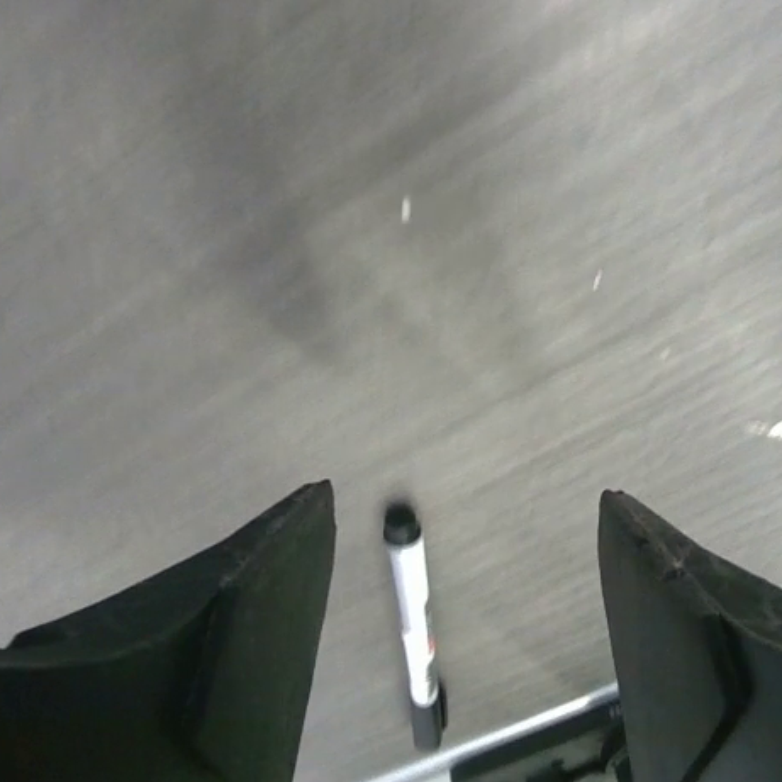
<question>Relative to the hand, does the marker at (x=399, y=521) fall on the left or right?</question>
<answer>left</answer>
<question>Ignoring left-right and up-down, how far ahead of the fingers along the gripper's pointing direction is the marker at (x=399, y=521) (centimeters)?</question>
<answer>2.7</answer>
